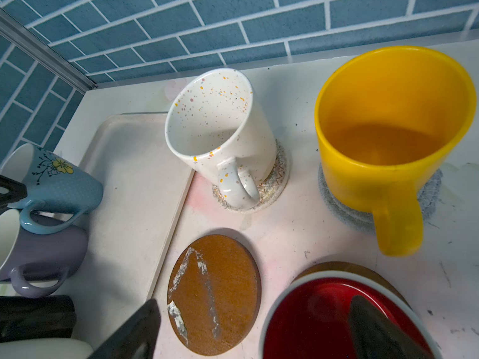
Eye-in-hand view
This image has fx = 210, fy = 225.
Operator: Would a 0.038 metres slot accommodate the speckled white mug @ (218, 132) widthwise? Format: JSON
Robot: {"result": false}
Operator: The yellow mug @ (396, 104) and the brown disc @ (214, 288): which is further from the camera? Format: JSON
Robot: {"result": "brown disc"}
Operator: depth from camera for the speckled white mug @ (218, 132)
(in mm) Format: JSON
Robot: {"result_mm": 252}
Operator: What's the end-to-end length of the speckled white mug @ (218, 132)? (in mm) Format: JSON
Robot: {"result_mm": 116}
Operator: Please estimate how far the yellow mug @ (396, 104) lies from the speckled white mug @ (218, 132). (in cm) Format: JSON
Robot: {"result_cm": 17.4}
